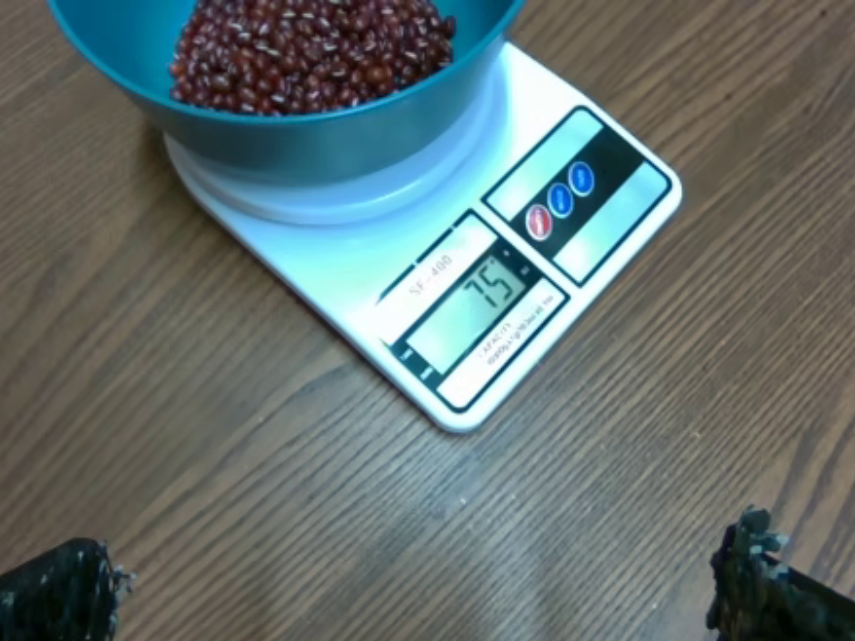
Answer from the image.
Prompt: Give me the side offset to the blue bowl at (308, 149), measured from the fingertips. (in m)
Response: left by 0.035

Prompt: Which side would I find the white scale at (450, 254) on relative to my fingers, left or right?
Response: right

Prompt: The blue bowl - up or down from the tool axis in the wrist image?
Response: up

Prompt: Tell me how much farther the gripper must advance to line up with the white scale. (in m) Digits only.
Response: 0.179

